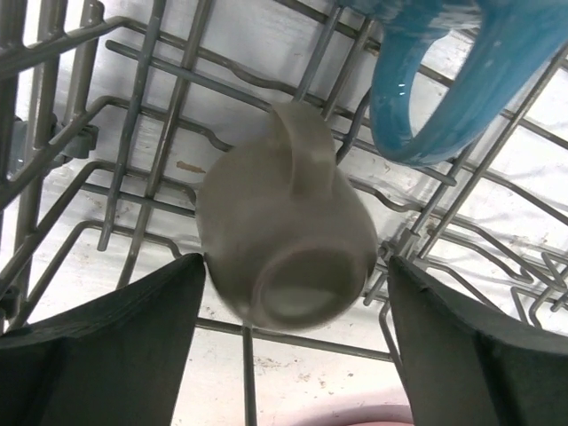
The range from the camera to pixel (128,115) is 6.0 inches.
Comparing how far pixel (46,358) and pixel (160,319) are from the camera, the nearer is pixel (46,358).
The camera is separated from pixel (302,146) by 4.7 inches.
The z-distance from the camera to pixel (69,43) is 3.6 inches.
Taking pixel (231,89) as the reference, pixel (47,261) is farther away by 1.5 inches.
